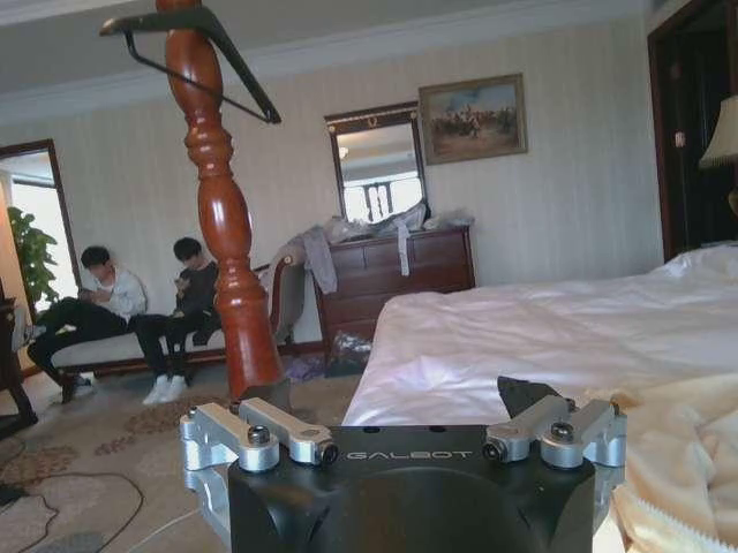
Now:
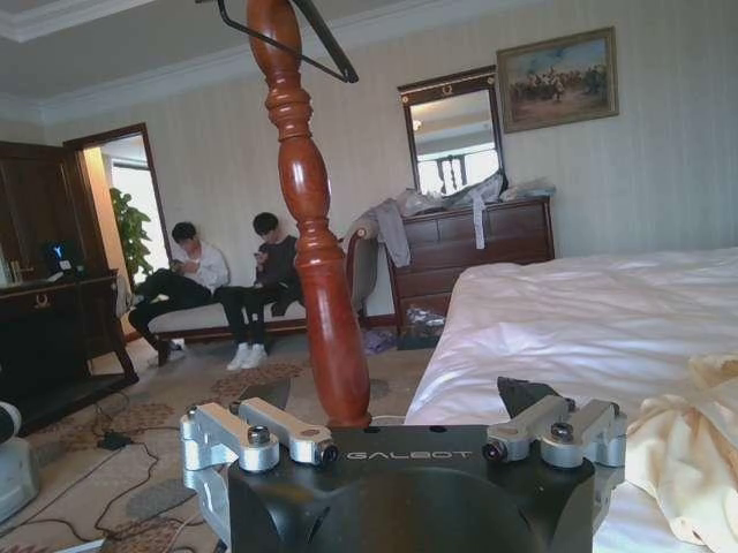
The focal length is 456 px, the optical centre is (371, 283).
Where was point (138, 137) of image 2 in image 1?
[44, 154]
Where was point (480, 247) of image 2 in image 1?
[405, 273]
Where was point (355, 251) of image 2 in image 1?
[282, 278]
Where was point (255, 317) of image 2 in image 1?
[177, 347]
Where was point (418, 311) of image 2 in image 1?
[345, 337]
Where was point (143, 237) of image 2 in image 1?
[47, 261]
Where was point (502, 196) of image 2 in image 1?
[425, 225]
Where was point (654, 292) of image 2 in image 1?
[559, 322]
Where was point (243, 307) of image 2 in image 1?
[162, 336]
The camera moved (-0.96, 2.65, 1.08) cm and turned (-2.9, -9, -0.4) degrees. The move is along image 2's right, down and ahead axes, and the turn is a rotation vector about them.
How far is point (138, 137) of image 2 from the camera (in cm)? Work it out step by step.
In image 1: (44, 154)
Lens distortion: small
With the camera's turn undone = (44, 154) rotated by (2.9, 9, 0.4) degrees = (139, 140)
Disparity in y = 140 − 137 = 3 px, too small to triangulate
Depth ≈ 430.6 cm
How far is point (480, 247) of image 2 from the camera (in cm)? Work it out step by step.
In image 1: (405, 273)
Lens distortion: small
With the camera's turn undone = (405, 273) rotated by (2.9, 9, 0.4) degrees = (479, 250)
Disparity in y = 250 − 247 = 3 px, too small to triangulate
Depth ≈ 316.8 cm
